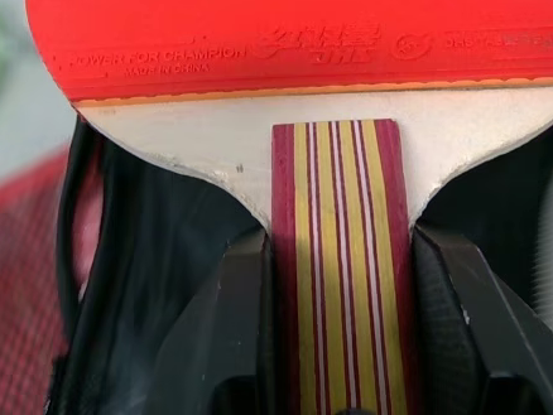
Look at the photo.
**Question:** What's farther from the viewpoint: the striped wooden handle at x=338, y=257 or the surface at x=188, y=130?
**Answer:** the surface at x=188, y=130

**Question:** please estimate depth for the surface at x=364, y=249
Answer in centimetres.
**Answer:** 8.4 centimetres

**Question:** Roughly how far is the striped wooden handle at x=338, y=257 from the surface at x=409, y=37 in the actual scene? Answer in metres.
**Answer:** 0.054 metres

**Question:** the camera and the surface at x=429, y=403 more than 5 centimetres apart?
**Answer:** yep

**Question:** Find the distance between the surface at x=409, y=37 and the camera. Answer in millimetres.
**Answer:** 105 millimetres

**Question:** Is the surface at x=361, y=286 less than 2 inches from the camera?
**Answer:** nope

